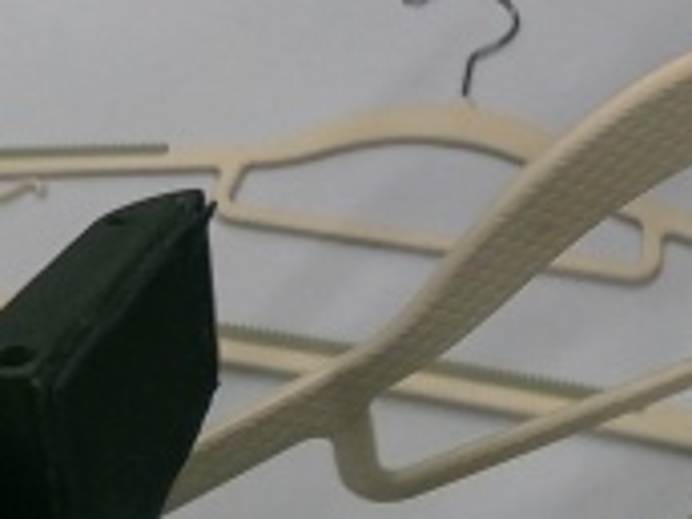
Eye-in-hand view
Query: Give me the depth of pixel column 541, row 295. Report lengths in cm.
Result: I'd say 27.7 cm.
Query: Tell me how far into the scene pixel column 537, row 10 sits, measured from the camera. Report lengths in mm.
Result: Pixel column 537, row 10 sits about 368 mm away.
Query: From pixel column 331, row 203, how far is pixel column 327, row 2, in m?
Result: Close to 0.118 m.
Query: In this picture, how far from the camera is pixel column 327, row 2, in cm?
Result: 38.0 cm from the camera.
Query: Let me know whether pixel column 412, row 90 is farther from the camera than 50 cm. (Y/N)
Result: N
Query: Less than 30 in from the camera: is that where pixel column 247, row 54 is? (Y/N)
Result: Y
